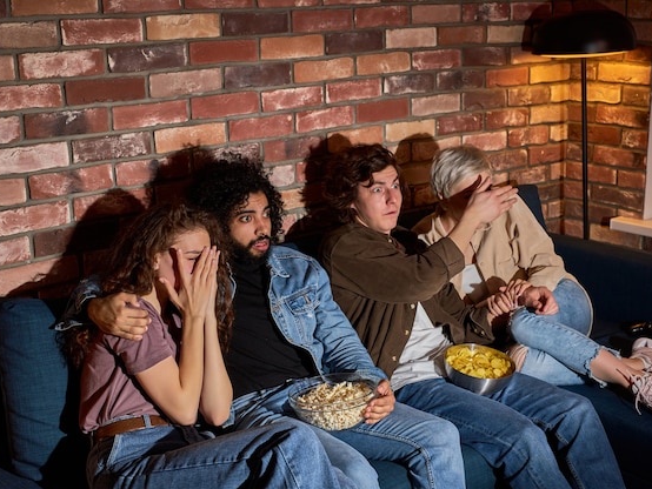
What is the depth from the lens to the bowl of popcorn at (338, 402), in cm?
229.5
